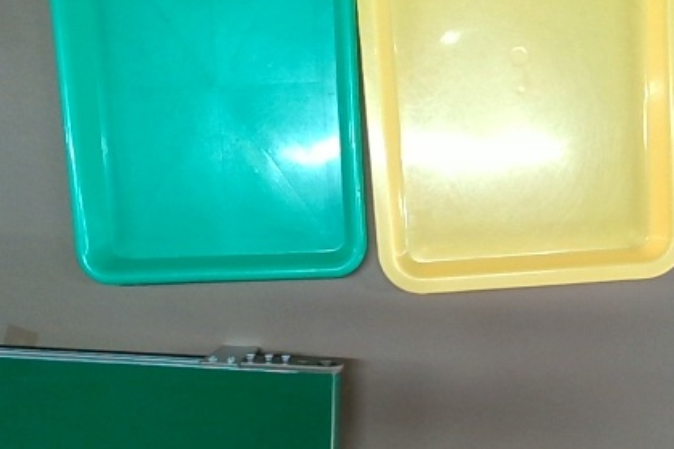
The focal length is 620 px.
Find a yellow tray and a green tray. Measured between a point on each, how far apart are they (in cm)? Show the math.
Yellow tray: at (521, 21), depth ≈ 53.3 cm
Green tray: at (205, 13), depth ≈ 53.5 cm
Gap across the image ≈ 27.4 cm
Depth gap = 53.5 - 53.3 = 0.2 cm
Distance = sqrt(gap across the image^2 + depth gap^2) = sqrt(27.4^2 + 0.2^2) = 27.4 cm
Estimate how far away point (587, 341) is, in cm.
56.9
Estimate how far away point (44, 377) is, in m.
0.50
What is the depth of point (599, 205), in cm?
55.2
